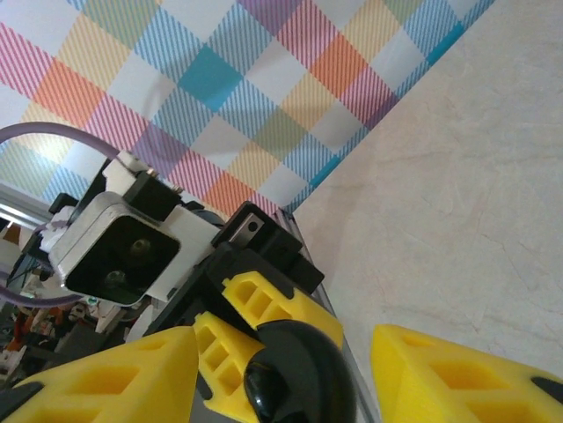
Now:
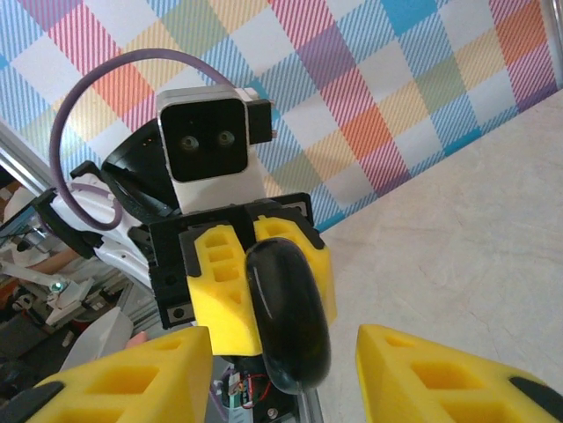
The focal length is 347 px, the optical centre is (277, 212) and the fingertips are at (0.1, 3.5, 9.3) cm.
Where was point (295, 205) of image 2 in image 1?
[248, 222]
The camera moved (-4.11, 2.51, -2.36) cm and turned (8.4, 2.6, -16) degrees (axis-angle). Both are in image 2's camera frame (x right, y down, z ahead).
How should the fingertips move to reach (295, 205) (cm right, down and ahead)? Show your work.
Same point in image 1: (248, 222)
Lens distortion: small
Without the rotation = (248, 222) rotated by (-8.4, -2.6, 16) degrees = (223, 262)
Shift in x = 223 − 295 = -72 px
Pixels from centre = 223 − 277 = -54 px
Depth = (focal length × move right − pixels from centre × move ahead) / shift = (347 × (-4.11) − (-54) × (-2.36)) / (-72) = (-1426.17 − 127.44) / (-72) = -1553.61 / (-72) = 21.6 cm
Right of the camera = (x − centre x) × depth / focal length = (295 − 277) × 21.6 / 347 = 1.1 cm
Down from the camera = (y − centre y) × depth / focal length = (205 − 212) × 21.6 / 347 = -0.4 cm
Offset = (right, down, depth) − fingertips = (1.1, -0.4, 21.6) − (0.1, 3.5, 9.3) = (1.0, -3.9, 12.3) cm
Between the fingers? no
